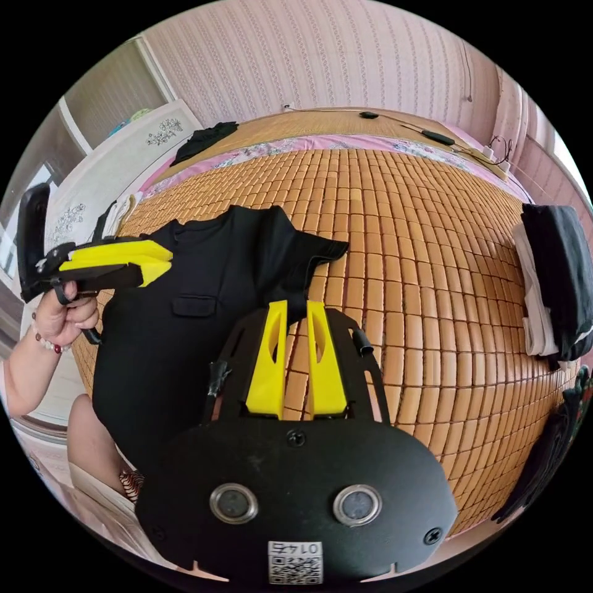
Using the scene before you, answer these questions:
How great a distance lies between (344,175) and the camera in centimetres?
31.3

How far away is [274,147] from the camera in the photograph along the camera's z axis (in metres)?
0.476

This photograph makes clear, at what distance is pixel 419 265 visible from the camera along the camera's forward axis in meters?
0.205

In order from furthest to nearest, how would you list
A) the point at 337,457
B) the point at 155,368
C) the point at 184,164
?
the point at 184,164, the point at 155,368, the point at 337,457

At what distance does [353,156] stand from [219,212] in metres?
0.376

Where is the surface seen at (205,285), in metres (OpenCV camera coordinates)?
(-0.150, -0.030, 0.259)

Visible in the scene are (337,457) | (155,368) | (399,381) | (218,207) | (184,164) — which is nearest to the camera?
(337,457)

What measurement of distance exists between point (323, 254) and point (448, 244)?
0.695 feet

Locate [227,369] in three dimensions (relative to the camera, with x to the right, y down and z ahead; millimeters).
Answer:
(-31, 29, 70)

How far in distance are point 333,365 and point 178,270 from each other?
0.340 metres

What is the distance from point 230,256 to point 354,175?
317mm

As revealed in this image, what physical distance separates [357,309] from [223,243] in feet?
0.825

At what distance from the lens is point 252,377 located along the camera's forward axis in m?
0.068

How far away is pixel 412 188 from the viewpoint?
10.59 inches

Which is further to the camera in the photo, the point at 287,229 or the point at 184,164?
the point at 184,164

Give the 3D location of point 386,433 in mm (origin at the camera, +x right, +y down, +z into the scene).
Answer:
(29, 42, 43)

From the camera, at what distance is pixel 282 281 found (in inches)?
9.06

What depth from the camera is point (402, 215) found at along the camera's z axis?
0.243 m

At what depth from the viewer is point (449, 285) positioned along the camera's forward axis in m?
0.186

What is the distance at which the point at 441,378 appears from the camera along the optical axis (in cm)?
14.5

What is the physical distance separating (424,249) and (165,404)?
45.5 centimetres

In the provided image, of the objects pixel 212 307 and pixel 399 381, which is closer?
pixel 399 381

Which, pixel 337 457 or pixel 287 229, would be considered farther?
pixel 287 229
